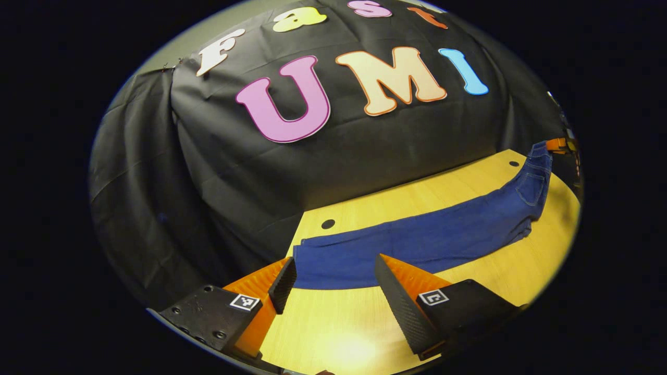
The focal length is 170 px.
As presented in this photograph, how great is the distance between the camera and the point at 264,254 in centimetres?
78.6

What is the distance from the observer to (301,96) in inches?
16.57

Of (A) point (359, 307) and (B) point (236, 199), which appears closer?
(A) point (359, 307)

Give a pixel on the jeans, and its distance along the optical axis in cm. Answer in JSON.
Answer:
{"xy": [417, 242], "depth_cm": 35.4}

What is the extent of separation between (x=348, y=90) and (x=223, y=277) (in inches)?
36.83

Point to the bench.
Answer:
(497, 276)

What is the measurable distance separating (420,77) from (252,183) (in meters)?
0.749

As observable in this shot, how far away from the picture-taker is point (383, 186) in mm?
619

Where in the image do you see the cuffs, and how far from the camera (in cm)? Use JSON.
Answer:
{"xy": [307, 260], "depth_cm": 44.8}

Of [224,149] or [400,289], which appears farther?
[224,149]

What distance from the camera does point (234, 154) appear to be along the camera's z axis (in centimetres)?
53.6

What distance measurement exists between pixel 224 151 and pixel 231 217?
1.207 feet

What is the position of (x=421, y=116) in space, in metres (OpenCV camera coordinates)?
(0.289, -0.275, 0.438)

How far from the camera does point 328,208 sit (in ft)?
2.197

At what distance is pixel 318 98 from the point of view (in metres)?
0.424

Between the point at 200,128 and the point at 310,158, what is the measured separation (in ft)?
1.595

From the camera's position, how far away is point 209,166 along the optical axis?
21.96 inches

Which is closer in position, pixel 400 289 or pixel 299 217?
pixel 400 289

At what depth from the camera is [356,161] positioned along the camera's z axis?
55.5 centimetres

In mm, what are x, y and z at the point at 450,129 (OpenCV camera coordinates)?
(422, -249, 454)
